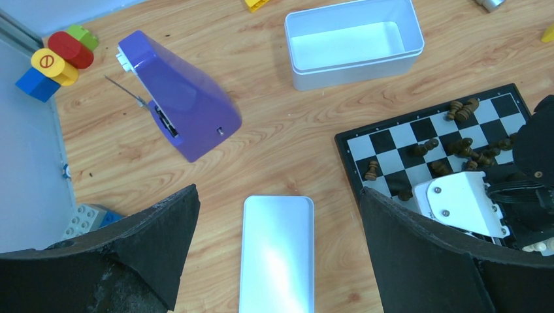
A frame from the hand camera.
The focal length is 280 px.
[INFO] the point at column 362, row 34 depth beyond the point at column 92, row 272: 0.404 m.
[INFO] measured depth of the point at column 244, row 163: 0.433 m.
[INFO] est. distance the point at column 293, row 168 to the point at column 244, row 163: 0.074 m.
